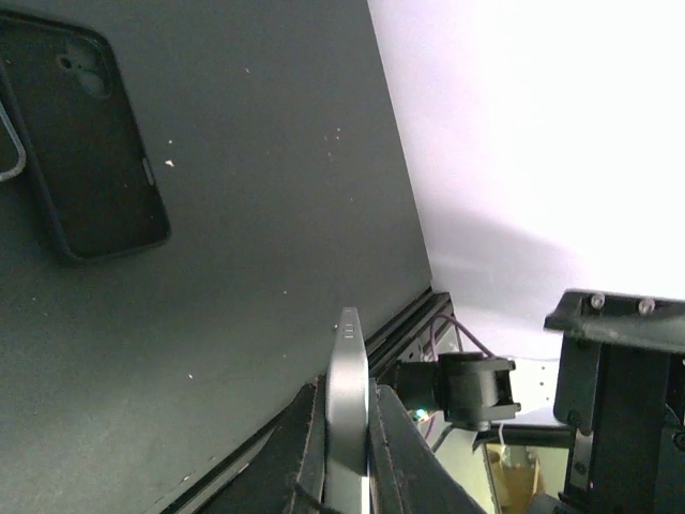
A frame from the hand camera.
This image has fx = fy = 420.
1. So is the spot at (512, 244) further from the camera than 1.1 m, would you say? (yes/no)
no
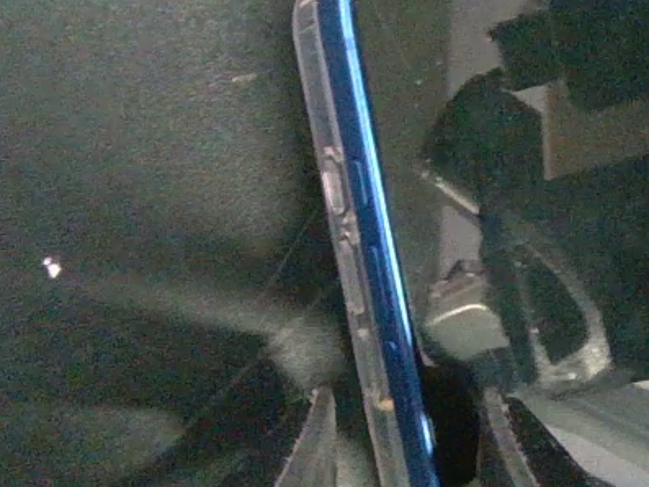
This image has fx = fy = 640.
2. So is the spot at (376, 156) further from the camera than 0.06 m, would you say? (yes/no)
yes
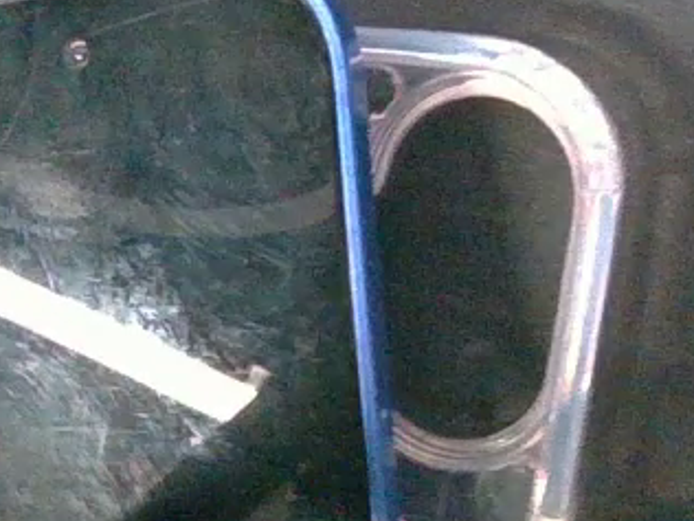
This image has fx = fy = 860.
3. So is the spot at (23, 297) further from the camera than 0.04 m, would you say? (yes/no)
yes
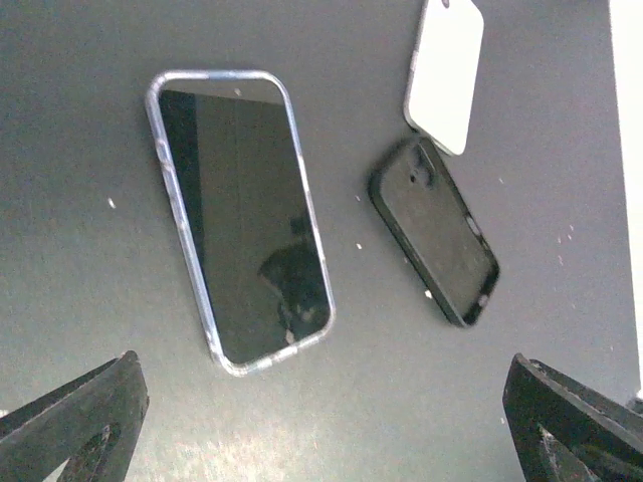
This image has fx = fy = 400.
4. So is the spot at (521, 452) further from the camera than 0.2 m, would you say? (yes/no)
no
